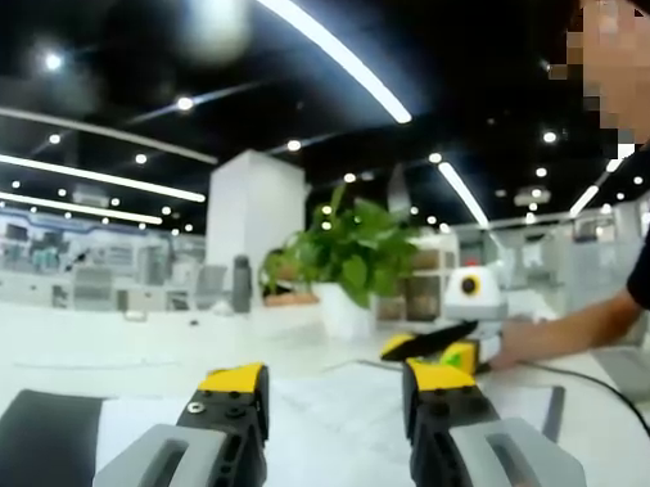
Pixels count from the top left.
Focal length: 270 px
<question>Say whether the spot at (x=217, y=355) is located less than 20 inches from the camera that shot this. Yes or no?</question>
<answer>Yes.</answer>
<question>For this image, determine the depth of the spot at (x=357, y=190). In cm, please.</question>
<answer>467.7 centimeters.</answer>
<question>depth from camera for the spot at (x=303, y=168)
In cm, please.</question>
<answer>409.1 centimeters.</answer>
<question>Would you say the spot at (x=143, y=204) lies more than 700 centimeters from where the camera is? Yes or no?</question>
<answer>No.</answer>
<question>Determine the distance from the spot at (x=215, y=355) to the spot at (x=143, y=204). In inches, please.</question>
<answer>228.0 inches.</answer>
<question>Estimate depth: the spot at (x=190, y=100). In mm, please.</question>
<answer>2395 millimeters.</answer>
